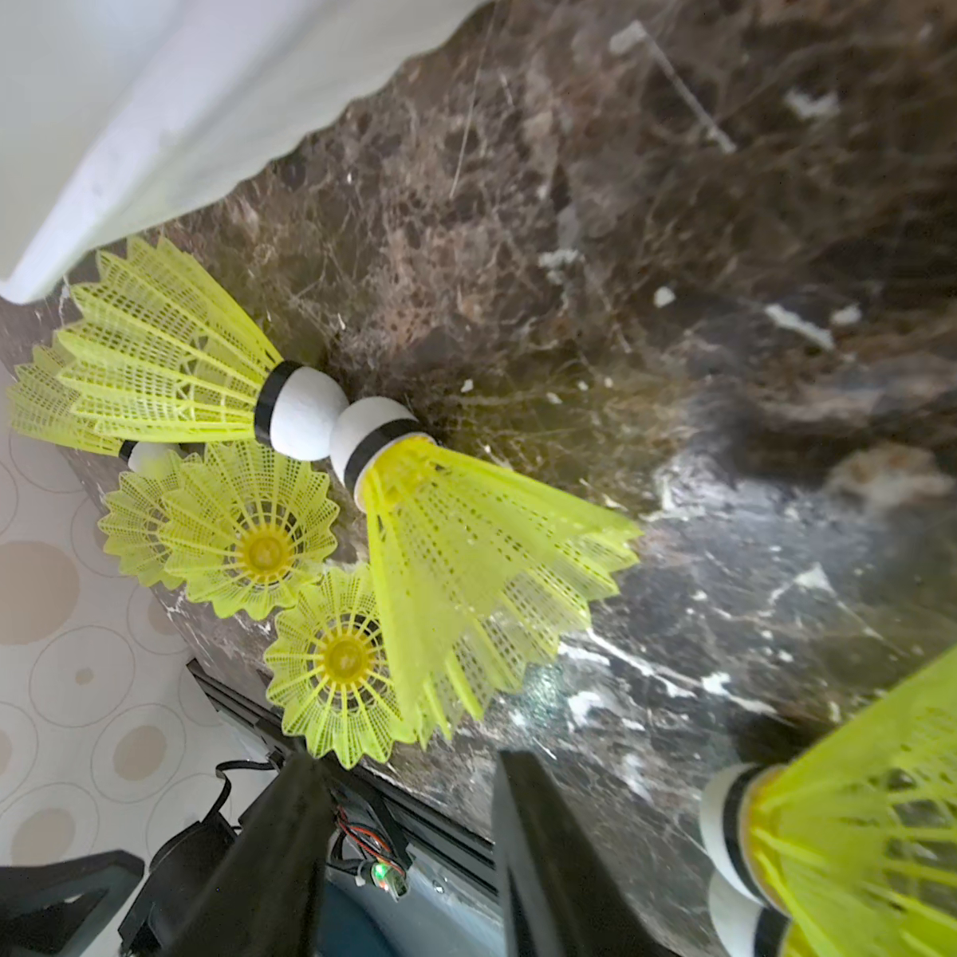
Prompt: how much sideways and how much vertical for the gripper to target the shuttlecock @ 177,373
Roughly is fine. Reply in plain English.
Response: The in-plane displacement between the gripper axis and the shuttlecock @ 177,373 amounts to 3 inches left and 2 inches up.

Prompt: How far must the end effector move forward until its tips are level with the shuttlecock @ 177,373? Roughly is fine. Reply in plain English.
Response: Along the tool axis, the shuttlecock @ 177,373 sits beyond the tool tip by 3 inches.

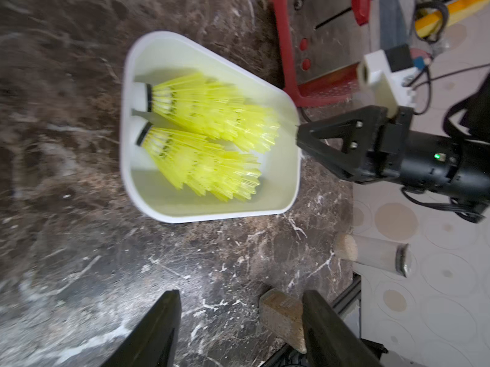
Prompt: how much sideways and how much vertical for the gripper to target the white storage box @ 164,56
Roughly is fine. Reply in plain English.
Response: The in-plane displacement between the gripper axis and the white storage box amounts to 3 inches left and 4 inches up.

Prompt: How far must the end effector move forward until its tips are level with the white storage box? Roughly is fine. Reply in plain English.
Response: Along the tool axis, the white storage box sits beyond the tool tip by 7 inches.

